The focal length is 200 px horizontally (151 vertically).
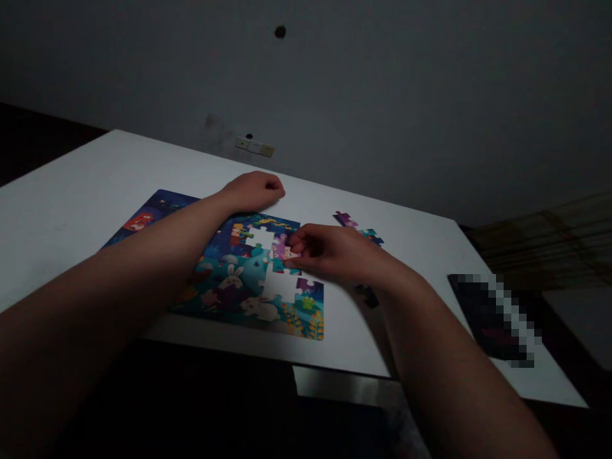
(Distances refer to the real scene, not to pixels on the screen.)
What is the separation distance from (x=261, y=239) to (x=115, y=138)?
1.340 ft

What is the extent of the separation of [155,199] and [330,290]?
33.5 centimetres

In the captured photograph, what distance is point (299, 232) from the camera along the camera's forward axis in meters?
0.299

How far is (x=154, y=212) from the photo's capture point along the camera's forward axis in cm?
25.7

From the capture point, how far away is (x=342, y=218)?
1.450 feet

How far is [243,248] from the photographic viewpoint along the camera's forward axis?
0.954ft

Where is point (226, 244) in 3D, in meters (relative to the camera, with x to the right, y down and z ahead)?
(-0.119, 0.031, 0.281)

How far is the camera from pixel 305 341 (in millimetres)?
251

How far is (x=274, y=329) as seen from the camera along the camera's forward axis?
0.239 m

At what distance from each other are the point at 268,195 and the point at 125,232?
0.224m

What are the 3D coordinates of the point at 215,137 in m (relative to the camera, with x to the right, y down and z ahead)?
(-0.540, -0.739, 1.090)

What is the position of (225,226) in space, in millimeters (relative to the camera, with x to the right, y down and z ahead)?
(-129, -5, 300)

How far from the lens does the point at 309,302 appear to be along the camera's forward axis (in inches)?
11.28

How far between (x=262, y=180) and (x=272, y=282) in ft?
0.687

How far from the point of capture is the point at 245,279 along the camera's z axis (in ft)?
0.858

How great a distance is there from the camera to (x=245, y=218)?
331mm

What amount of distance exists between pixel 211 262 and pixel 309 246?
153 millimetres

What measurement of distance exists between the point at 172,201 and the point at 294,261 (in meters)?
0.238
